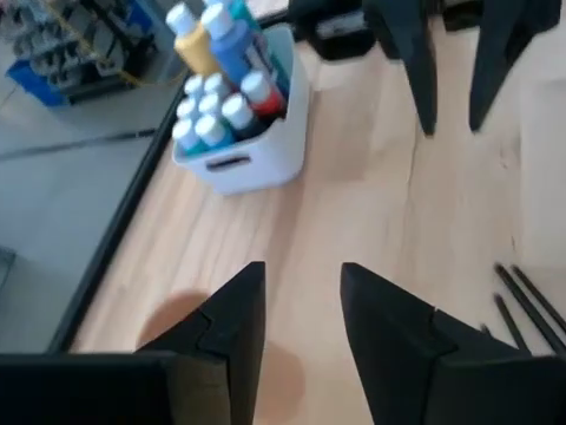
Camera-to-spot at pixel x=46, y=286 range?
80.4 in
what is distance of the spot at pixel x=311, y=226 to the camera
15.8 in
Range to the spot at pixel x=153, y=32?
119.3 in
Which is at a greater distance from the camera, the spot at pixel x=6, y=142 or the spot at pixel x=408, y=182?
the spot at pixel x=6, y=142
distance the spot at pixel x=360, y=214 and the spot at pixel x=408, y=182
2.2 in
So how far away from us is the spot at pixel x=360, y=214 in this picture?
15.0 in
